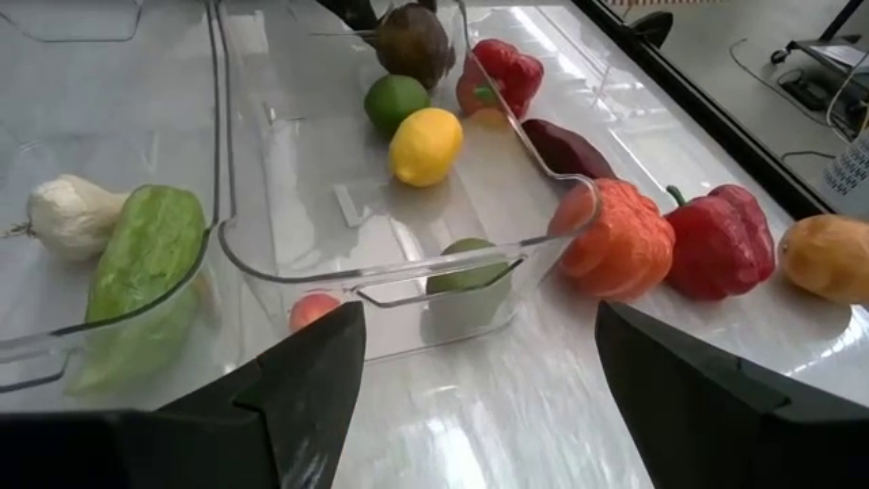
The camera is separated from the yellow fruit seen at [427, 140] by 31.8 centimeters.
In my own camera frame, to point at the yellow fruit seen at [427, 140] I have to go up.
Moving straight along its axis, the tool tip reaches the level of the red pepper seen at [723, 251] after 17.3 centimeters.
The off-center distance of the red pepper seen at [723, 251] from the gripper centerline is 17.5 centimeters to the right.
To reach the yellow fruit seen at [427, 140], the hand has to go left.
